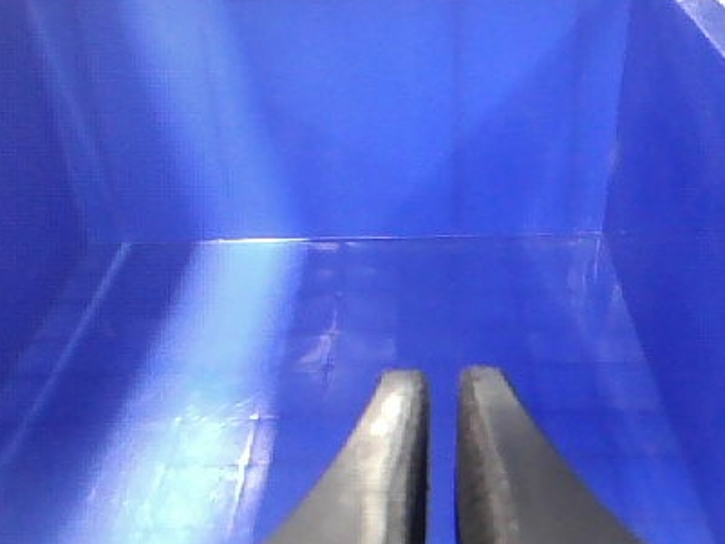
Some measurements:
**Question:** Can you tell if point (438,429) is more than 0.25 meters away from the camera? Reply YES or NO.
**Answer:** YES.

**Question:** What's the camera depth reading for point (125,431), in m?
**Answer:** 0.413 meters.

**Question:** Point (125,431) to point (438,429), how far, in m?
**Answer:** 0.141 meters.

**Question:** Is the separation between point (221,525) and the camera under 0.2 meters? Reply YES or NO.
**Answer:** NO.

**Question:** what is distance of point (659,178) to the camera
Report lengths in m.
**Answer:** 0.405 meters.

**Question:** How far away from the viewer does point (478,131) sit, in m?
**Answer:** 0.496 meters.

